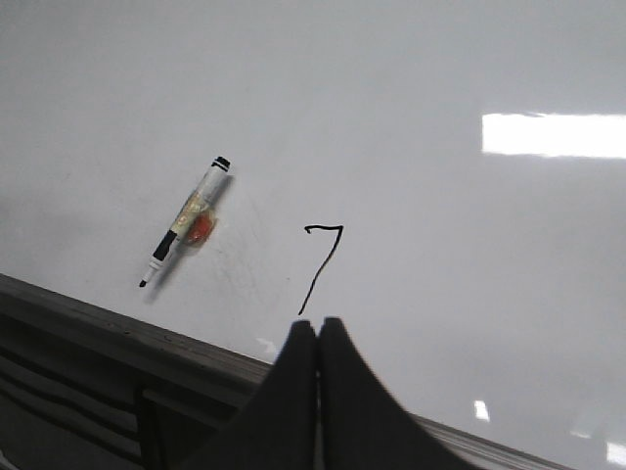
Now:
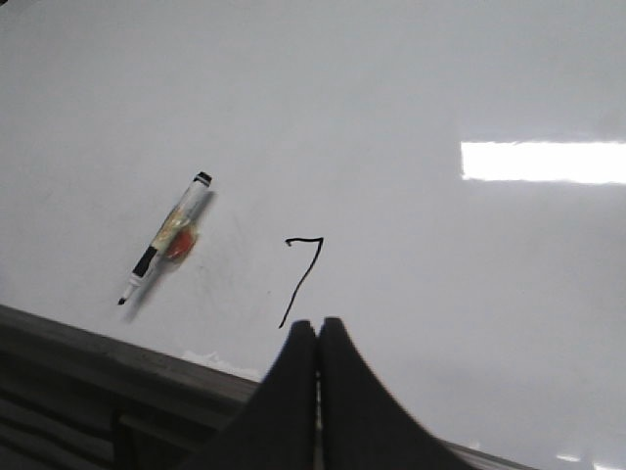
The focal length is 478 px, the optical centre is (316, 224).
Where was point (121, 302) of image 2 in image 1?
[142, 284]
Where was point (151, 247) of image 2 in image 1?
[170, 231]
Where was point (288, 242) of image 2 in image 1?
[307, 229]
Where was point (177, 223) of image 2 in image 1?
[196, 208]
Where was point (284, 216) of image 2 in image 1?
[302, 202]
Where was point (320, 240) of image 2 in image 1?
[339, 228]
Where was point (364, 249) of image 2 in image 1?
[383, 237]
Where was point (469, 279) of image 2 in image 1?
[489, 271]
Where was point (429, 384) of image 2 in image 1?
[447, 374]
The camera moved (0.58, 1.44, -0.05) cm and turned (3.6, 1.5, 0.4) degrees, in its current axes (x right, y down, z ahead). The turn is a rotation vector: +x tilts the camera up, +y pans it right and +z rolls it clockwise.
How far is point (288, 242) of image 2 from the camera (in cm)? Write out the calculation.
Same point in image 1: (307, 229)
Lens distortion: small
With the camera's turn undone = (307, 229) rotated by (-3.6, -1.5, -0.4) degrees = (295, 259)
Parallax in y = 259 − 242 = 17 px
Pixels from centre = 259 − 224 = 35 px
Depth = (focal length × move down − pixels from centre × move ahead) ÷ parallax = (478 × 1.44 − 35 × (-0.05)) ÷ 17 = (688.32 − (-1.75)) ÷ 17 = 690.07 ÷ 17 = 40.6 cm
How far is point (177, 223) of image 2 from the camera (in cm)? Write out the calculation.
Same point in image 1: (196, 208)
Lens distortion: small
With the camera's turn undone = (196, 208) rotated by (-3.6, -1.5, -0.4) degrees = (183, 239)
Parallax in y = 239 − 223 = 16 px
Pixels from centre = 239 − 224 = 15 px
Depth = (focal length × move down − pixels from centre × move ahead) ÷ parallax = (478 × 1.44 − 15 × (-0.05)) ÷ 16 = (688.32 − (-0.75)) ÷ 16 = 689.07 ÷ 16 = 43.1 cm
